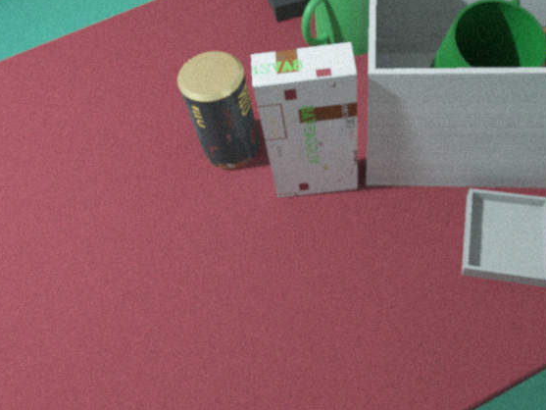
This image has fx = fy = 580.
How far away from the viewer does the box near (309, 118) sit (mm)?
=> 523 mm
If I'm looking through this camera, how far away is the mug near (339, 3) (mm)?
=> 663 mm
Q: distance between the mug near (339, 3) and the tray near (507, 237) (mm)?
=> 320 mm
Estimate the real-world distance between the box near (309, 118) and pixel (326, 183). [mm]
=> 110 mm
Is the gap between the camera and the tray near (507, 237) smaller than 260 mm? Reply YES or NO.
=> NO
How far into the scene is pixel (475, 110), counting from the camera (mm)?
=> 508 mm
Not the pixel distance, the real one: how far is pixel (425, 150) from pixel (335, 159) (mm)?
=> 89 mm
Which one is more in the foreground, pixel (522, 92) or pixel (335, 159)?
=> pixel (522, 92)
